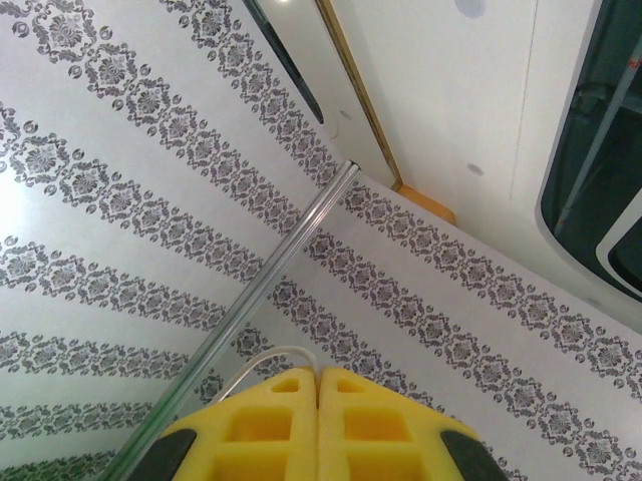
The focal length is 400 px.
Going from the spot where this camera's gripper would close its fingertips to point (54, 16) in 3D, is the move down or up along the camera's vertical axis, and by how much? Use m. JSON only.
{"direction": "up", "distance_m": 0.265}

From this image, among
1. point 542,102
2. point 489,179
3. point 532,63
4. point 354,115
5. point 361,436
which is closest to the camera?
point 361,436

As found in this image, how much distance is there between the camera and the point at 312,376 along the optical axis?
3.37 inches

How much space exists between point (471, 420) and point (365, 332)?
24.0 centimetres

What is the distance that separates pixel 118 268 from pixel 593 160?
256.8 centimetres

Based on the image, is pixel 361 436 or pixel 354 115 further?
pixel 354 115

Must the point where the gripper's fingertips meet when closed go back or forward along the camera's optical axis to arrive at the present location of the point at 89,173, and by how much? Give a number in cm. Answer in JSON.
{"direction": "forward", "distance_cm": 41.3}

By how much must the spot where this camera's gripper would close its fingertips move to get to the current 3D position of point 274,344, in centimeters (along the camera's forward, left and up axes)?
(76.1, 8.7, -18.3)

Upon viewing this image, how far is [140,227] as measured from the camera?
0.608 metres

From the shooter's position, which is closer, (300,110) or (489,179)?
(300,110)

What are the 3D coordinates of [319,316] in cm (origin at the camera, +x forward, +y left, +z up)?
(83.4, -1.1, -15.3)

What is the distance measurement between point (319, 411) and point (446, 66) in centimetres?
242.3

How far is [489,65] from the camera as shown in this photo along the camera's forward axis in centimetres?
193.6

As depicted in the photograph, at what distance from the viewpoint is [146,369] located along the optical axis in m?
0.796

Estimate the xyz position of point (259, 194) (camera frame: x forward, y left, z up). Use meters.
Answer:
(0.761, 0.106, 0.094)

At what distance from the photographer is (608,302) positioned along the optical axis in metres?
3.495

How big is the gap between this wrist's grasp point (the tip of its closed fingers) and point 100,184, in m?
0.531

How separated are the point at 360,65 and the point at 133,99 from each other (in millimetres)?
2552

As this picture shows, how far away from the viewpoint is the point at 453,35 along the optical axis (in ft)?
6.294

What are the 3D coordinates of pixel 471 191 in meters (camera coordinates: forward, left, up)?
(3.346, -1.340, 0.442)

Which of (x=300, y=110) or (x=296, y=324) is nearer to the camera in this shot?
(x=300, y=110)

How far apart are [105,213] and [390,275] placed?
0.524 metres

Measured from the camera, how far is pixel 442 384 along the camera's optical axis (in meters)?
0.705

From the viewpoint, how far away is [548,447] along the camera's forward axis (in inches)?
24.41

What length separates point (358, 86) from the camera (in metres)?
3.003

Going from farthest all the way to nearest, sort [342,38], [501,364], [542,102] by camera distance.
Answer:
[342,38] > [542,102] > [501,364]

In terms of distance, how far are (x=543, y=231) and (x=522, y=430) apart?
2.956 m
